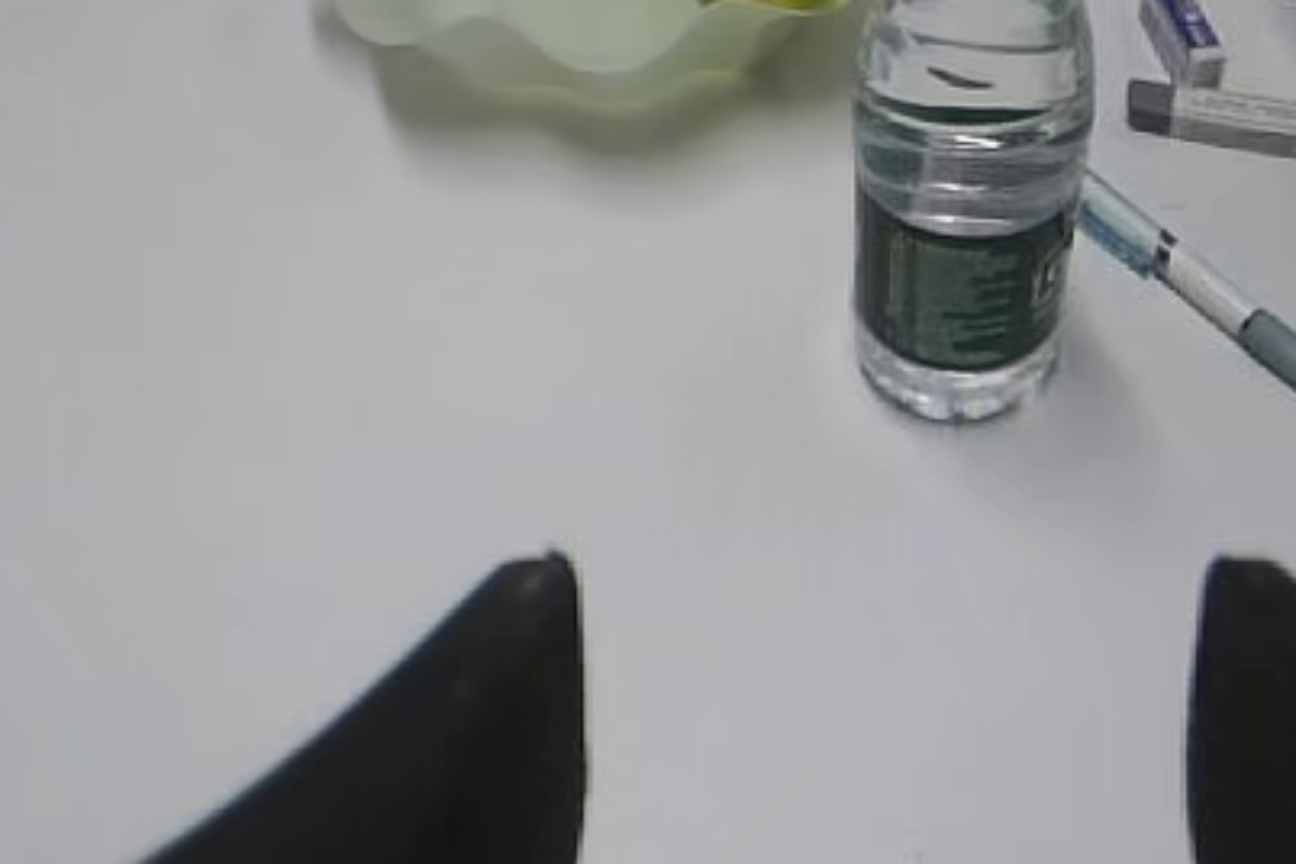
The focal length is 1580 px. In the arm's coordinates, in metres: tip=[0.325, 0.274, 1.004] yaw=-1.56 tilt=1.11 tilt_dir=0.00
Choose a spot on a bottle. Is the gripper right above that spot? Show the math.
Bottle: pixel (972, 95)
Going straight down, the gripper lands: below the picture
Error right in the picture ≈ 0.026 m
Error up in the picture ≈ 0.208 m
Picture right, in the arm's axes = (cos(yaw), sin(yaw)) = (cos(-1.56), sin(-1.56)) = (0.011, -1.000)
Picture up, in the arm's axes = (-sin(yaw), cos(yaw)) = (1.000, 0.011)
Move = error right × picture right + error up × picture up = 0.026 × (0.011, -1.000) + 0.208 × (1.000, 0.011) = (0.208, -0.024) m
Target = tip + move = (0.325, 0.274) + (0.208, -0.024) = (0.533, 0.250) m
Distance to move = √(0.208² + (-0.024)²) = 0.209 m
Lined up (within 0.02 m)? 0.209 ≥ 0.02, so no
